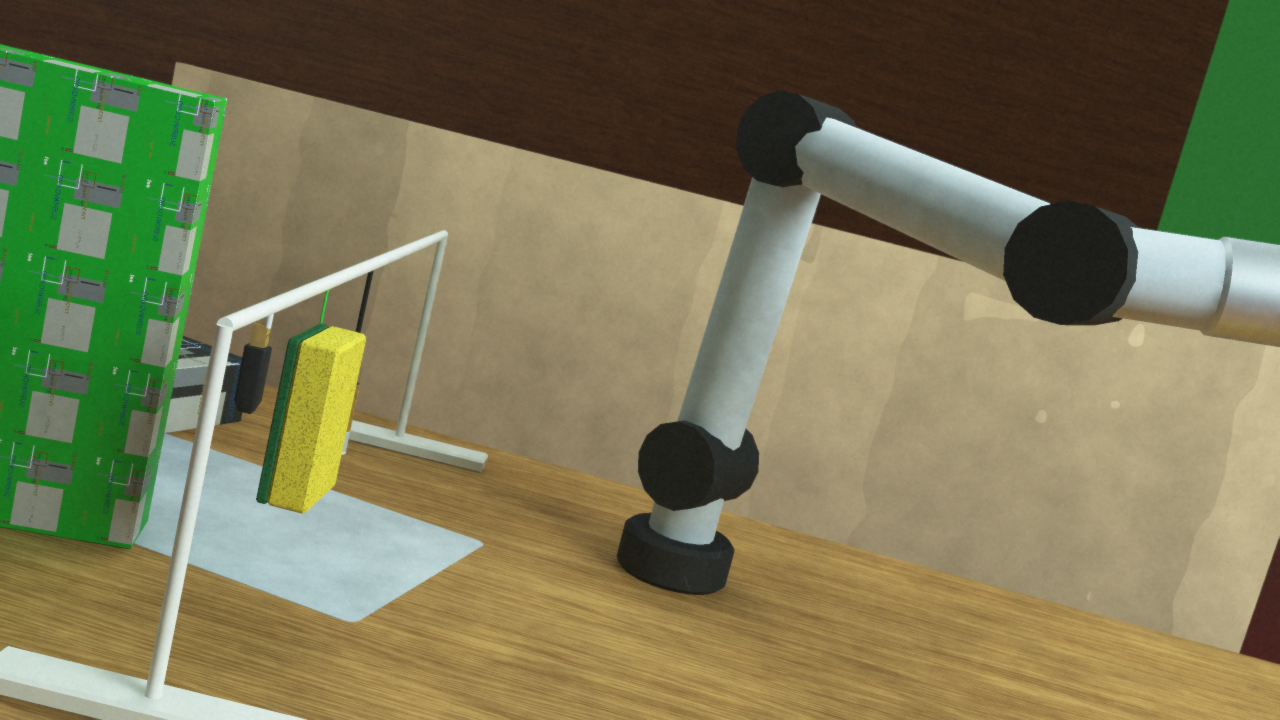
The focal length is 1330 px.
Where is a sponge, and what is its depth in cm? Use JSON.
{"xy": [310, 417], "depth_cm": 73.6}
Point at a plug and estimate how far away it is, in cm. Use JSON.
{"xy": [253, 370], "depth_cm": 67.8}
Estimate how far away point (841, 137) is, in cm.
90.6
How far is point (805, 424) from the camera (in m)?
1.466
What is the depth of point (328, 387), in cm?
73.3
